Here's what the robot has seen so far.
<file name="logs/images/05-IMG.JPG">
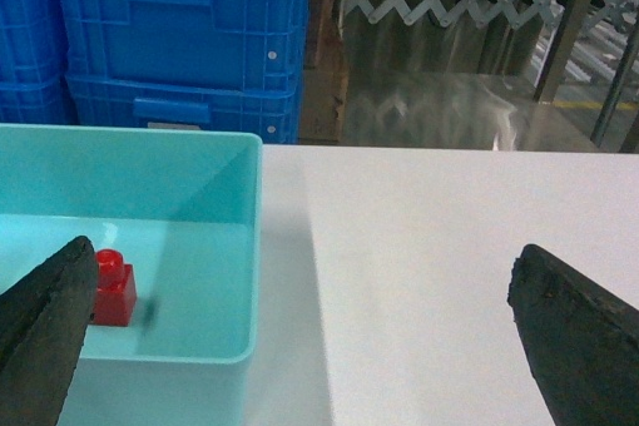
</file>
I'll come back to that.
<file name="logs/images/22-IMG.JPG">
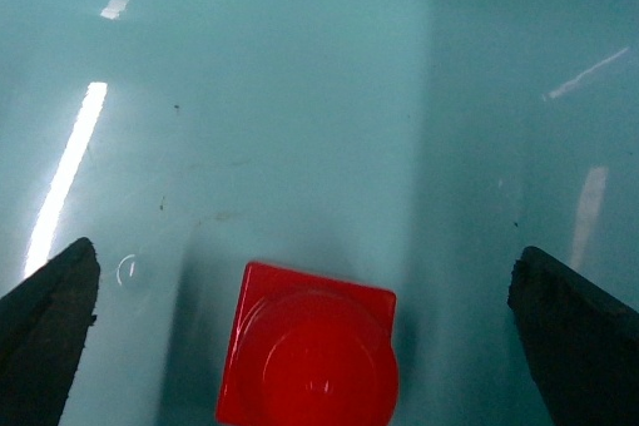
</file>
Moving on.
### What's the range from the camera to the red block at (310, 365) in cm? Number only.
8

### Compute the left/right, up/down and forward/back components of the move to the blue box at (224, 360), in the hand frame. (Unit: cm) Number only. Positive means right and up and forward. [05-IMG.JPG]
(-2, -15, 8)

